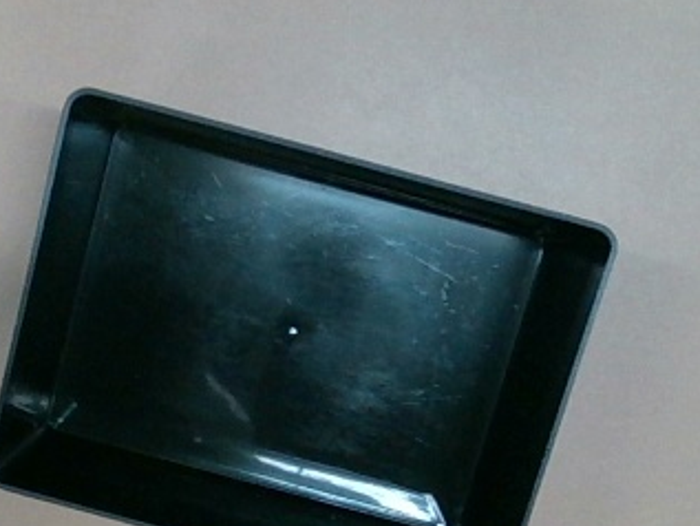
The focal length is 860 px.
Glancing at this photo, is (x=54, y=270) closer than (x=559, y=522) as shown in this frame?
Yes

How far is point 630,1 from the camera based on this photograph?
586mm

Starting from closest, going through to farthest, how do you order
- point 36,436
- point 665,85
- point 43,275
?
point 43,275, point 36,436, point 665,85

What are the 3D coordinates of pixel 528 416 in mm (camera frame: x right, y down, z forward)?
(111, 97, 545)

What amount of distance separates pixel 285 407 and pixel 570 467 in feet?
0.667

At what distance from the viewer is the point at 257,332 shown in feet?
1.927

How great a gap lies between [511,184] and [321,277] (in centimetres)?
14.2

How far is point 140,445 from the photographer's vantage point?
23.09 inches

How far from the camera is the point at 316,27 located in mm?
577

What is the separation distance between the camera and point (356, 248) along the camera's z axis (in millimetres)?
586

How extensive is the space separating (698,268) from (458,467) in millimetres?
210

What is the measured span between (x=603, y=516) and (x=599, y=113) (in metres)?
0.277

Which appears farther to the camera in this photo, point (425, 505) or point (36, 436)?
point (425, 505)

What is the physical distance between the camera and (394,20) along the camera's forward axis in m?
0.579

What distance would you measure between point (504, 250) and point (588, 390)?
0.114m

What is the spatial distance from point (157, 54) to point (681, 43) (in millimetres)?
344

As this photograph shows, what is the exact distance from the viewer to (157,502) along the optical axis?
0.516m

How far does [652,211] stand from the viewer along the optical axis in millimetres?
598

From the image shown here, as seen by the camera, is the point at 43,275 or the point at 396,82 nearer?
the point at 43,275

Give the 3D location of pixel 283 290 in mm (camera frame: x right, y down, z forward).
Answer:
(-46, 19, 586)

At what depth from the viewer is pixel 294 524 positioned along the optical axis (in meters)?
0.540

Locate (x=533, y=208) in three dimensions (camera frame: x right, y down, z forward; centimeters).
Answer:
(10.0, -2.9, 48.9)

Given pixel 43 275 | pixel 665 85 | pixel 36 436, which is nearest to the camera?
pixel 43 275
